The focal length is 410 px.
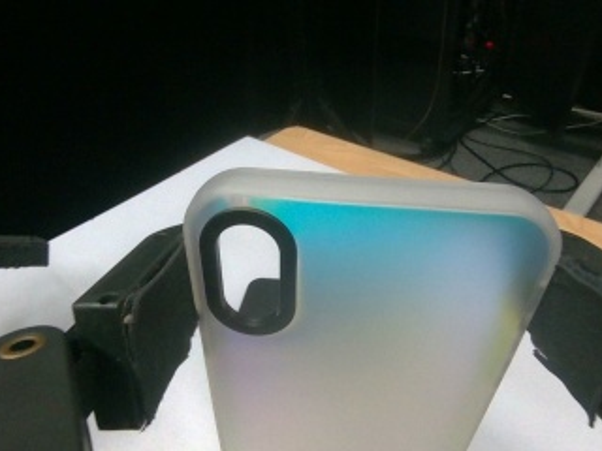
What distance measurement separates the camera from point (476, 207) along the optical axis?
0.219 ft

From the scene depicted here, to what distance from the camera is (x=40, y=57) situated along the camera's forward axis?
0.929m

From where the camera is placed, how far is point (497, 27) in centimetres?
175.9

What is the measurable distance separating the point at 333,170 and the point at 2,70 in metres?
0.798

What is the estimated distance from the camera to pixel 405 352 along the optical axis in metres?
0.082

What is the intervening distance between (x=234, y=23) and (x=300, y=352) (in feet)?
4.703

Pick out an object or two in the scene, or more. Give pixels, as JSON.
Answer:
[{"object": "frosted translucent phone case", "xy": [369, 318]}]

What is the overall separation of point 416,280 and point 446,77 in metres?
1.573

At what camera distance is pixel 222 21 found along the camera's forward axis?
129.4 centimetres

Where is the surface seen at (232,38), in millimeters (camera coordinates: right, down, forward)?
(-224, -614, 1344)

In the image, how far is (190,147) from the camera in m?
1.359

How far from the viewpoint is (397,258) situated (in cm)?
7.2

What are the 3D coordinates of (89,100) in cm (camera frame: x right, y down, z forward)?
(-53.4, -31.6, 104.5)

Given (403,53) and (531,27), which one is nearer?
(403,53)

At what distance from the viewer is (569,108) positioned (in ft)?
4.722

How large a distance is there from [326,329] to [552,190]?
166.8cm

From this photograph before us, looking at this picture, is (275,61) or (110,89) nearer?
(110,89)

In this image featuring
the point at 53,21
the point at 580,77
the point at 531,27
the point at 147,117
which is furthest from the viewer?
the point at 531,27
